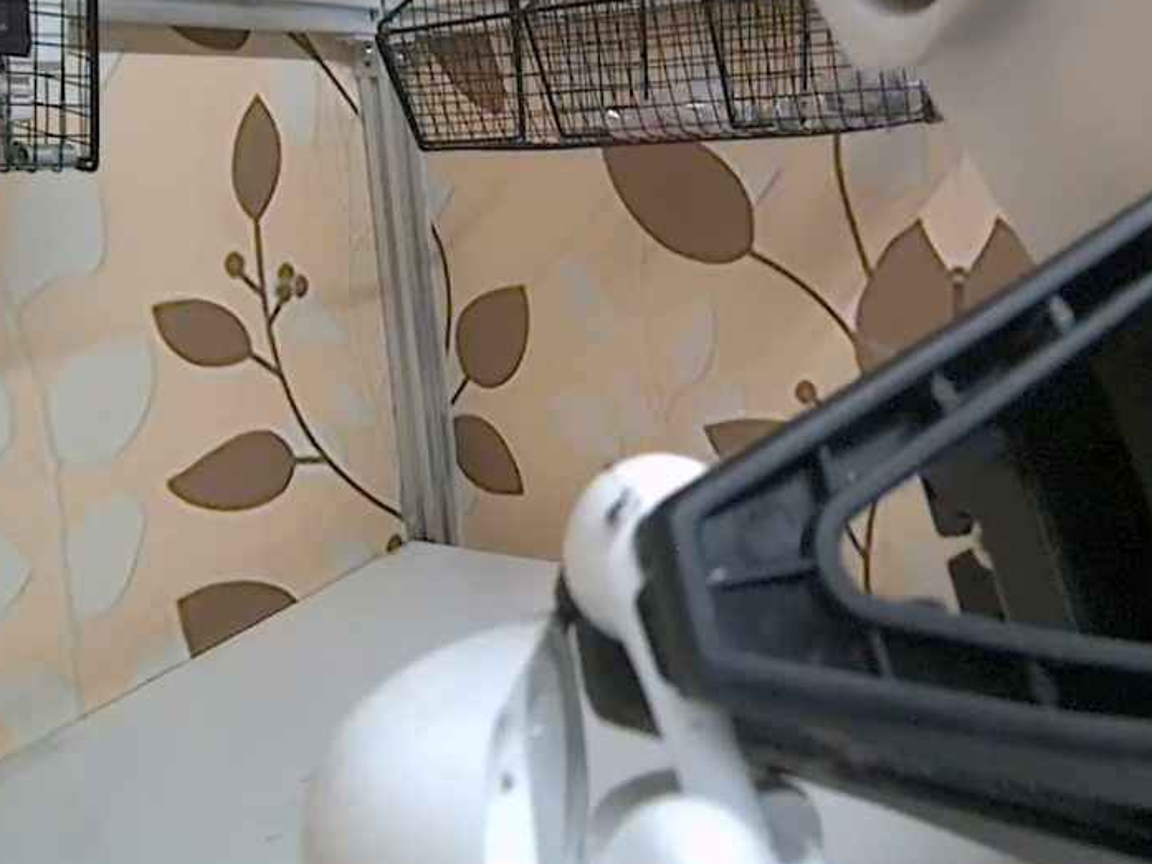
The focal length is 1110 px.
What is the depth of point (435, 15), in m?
0.824
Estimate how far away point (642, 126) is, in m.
0.707
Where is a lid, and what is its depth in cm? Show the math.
Position in the image: (448, 787)
Opposite edges: (307, 813), (581, 856)
Size in the image = √((581 − 307)² + (856 − 813)²) = 277 px
Physical size ≈ 2.0 cm
Distance from the camera = focal length × physical size / size in the image = 1110 × 2.0 / 277 = 8.0 cm
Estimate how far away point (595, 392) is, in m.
0.898
